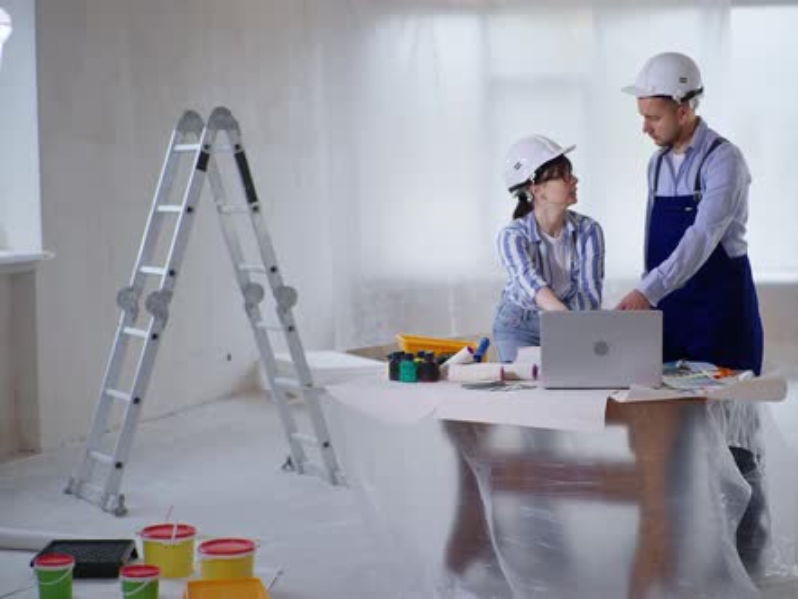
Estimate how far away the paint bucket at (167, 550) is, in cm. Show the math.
Opposite edges: (141, 550), (195, 550)
Real size: about 15.4 cm
Size in the image = 195 - 141 = 54 px
Focal length: about 1330 px
Distance from the camera = focal length * real size / size in the image = 1330 * 15.4 / 54 = 379.3 cm
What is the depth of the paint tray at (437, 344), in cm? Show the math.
Opposite edges: (396, 342), (475, 347)
Real size: about 22.3 cm
Size in the image = sqrt((475 - 396)^2 + (347 - 342)^2) = 79 px
Distance from the camera = focal length * real size / size in the image = 1330 * 22.3 / 79 = 375.4 cm
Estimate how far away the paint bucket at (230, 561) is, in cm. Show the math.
Opposite edges: (198, 558), (255, 558)
Real size: about 15.2 cm
Size in the image = 255 - 198 = 57 px
Distance from the camera = focal length * real size / size in the image = 1330 * 15.2 / 57 = 354.7 cm
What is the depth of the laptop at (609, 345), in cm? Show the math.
Opposite edges: (540, 349), (662, 349)
Real size: about 29.8 cm
Size in the image = 662 - 540 = 122 px
Distance from the camera = focal length * real size / size in the image = 1330 * 29.8 / 122 = 324.9 cm
